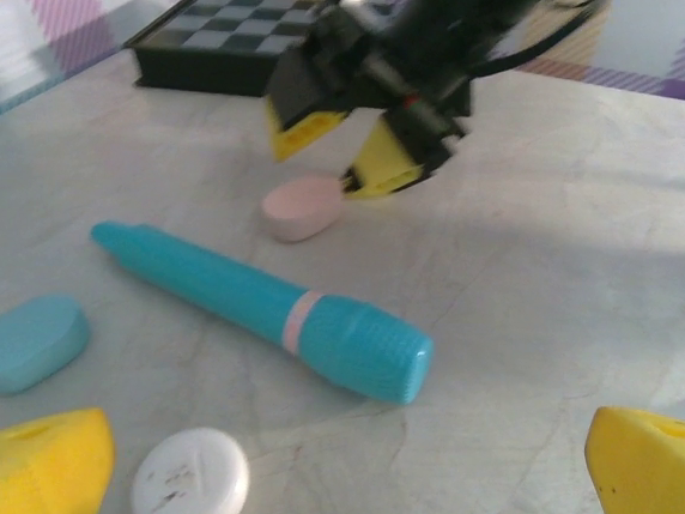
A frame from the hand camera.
Let me know the depth of the spot at (642, 320). Reply in plain English.
=> Close to 28.2 cm.
How much extra distance from the camera does the blue case at (23, 342) have compared with the white case at (192, 484)? Reply in plain English.
=> The blue case at (23, 342) is farther by 4.9 cm.
Checking: how far is the spot at (650, 463) from my camera right now? Reply in plain English.
=> Approximately 7.6 cm.
What distance is the teal stick at (268, 310) from the camera at? Reply in plain English.
=> 24.9 cm.
For the spot at (276, 102) and the spot at (550, 165), which is farther from the camera? Reply in plain English.
=> The spot at (550, 165) lies farther out.
For the log: distance between the blue case at (23, 342) and the white case at (192, 484)? Reply in plain English.
=> 12.7 cm
Please tell me the depth of the spot at (0, 373) as seen from the camera. Reply in plain English.
=> Roughly 23.5 cm from the viewpoint.
Estimate the distance from the camera to the spot at (129, 328). Reply in plain English.
=> 28.1 cm or so.
